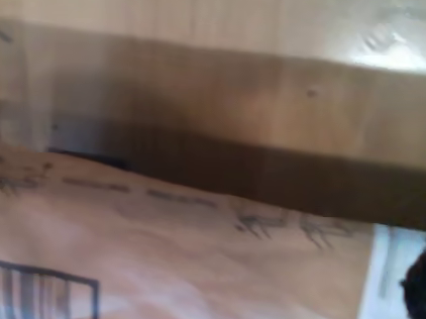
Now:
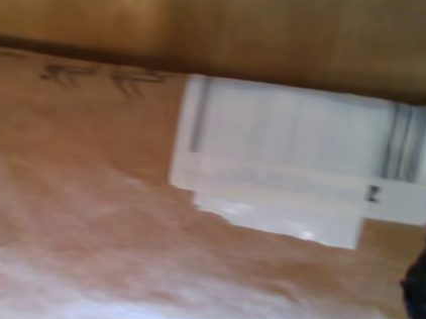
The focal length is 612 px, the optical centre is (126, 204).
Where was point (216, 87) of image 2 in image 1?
[402, 240]
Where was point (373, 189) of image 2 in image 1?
out of view
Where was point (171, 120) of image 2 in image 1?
[361, 273]
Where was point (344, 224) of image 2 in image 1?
out of view
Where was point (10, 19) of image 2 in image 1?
[147, 114]
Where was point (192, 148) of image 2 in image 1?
[380, 295]
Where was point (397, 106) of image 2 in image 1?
out of view
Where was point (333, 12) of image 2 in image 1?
out of view
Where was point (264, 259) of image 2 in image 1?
out of view
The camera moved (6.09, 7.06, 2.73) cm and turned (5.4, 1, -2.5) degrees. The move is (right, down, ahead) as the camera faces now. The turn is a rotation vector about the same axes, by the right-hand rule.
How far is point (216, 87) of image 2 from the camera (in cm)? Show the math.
Same point in image 1: (402, 240)
Lens distortion: small
Corrected for the turn = (402, 240) rotated by (-5.4, -1, 2.5) degrees = (389, 310)
Disparity in y = 310 - 87 = 223 px
Pixels from centre = 310 - 204 = 106 px
Depth = (focal length * move down - pixels from centre * move ahead) / disparity = (612 * 7.06 - 106 * 2.73) / 223 = (4320.72 - 289.38) / 223 = 4031.34 / 223 = 18.1 cm
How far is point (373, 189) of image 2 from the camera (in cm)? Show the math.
Same point in image 1: out of view, so can't triangulate
Depth ~ 16.9 cm
